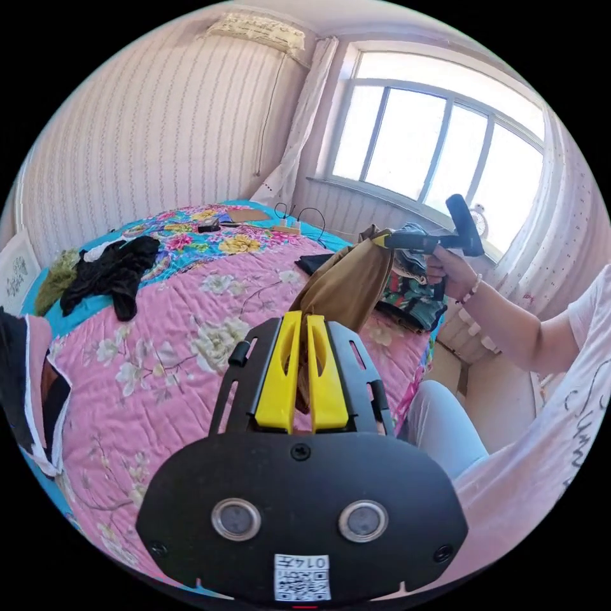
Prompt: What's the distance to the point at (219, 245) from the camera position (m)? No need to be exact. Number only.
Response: 0.79

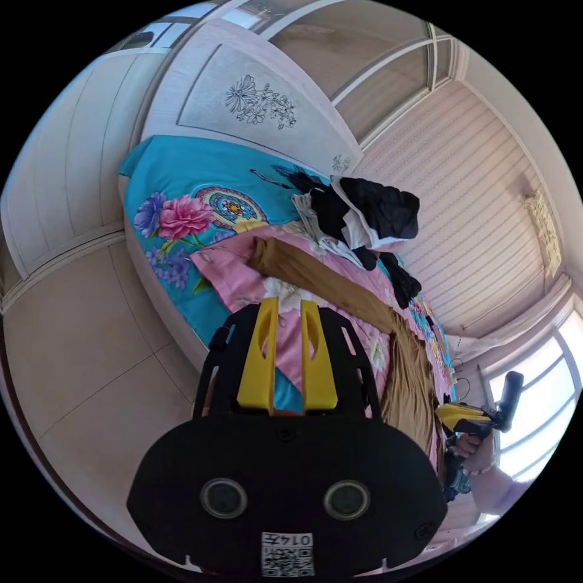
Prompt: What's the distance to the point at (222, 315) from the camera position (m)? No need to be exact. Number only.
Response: 0.24

